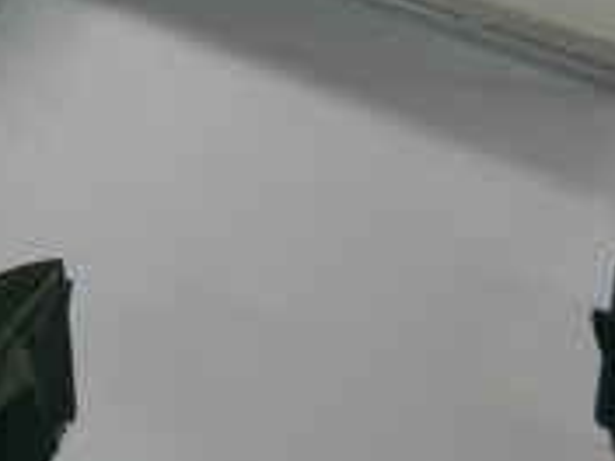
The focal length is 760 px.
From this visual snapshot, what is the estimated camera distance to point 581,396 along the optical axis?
0.625 ft

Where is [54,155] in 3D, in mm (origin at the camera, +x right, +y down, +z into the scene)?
(-83, -24, 245)

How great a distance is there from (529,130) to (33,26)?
18.1cm

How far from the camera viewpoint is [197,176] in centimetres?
23.7

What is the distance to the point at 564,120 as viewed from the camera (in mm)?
239

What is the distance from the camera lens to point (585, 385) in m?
0.192

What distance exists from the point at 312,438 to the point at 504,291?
66mm

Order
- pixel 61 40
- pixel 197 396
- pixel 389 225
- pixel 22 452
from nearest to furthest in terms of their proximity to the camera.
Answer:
pixel 22 452, pixel 197 396, pixel 389 225, pixel 61 40

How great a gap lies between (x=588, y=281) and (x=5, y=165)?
0.181 m

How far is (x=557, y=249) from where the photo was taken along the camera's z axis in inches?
8.43

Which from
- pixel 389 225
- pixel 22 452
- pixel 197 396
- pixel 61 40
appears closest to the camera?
pixel 22 452

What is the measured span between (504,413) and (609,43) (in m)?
0.120

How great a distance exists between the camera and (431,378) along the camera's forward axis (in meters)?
0.195

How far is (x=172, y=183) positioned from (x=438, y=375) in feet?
0.328

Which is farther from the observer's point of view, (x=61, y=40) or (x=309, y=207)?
(x=61, y=40)

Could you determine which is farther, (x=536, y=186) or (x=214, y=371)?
(x=536, y=186)

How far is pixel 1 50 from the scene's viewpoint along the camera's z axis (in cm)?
27.4

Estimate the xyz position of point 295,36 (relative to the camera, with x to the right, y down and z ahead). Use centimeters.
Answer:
(-0.5, -6.7, 26.7)

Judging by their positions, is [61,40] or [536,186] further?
[61,40]

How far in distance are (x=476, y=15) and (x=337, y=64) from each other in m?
0.048

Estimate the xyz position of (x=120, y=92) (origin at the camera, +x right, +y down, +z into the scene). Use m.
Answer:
(-0.064, -0.047, 0.259)

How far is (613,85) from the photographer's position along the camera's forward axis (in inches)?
9.65

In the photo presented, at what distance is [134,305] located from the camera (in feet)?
0.697
